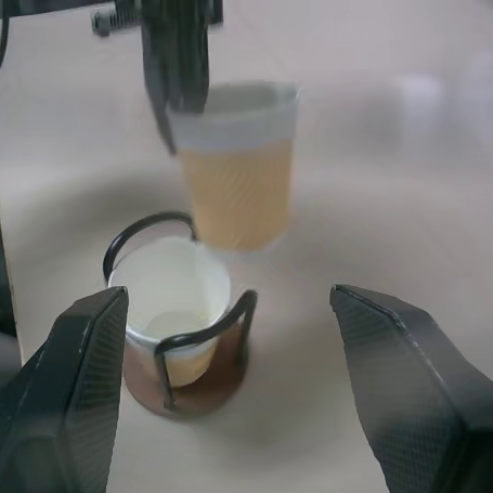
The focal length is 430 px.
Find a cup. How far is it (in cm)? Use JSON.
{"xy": [234, 146], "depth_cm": 20.4}
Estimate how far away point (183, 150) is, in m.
0.214
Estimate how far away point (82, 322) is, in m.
0.076
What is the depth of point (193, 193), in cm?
23.3
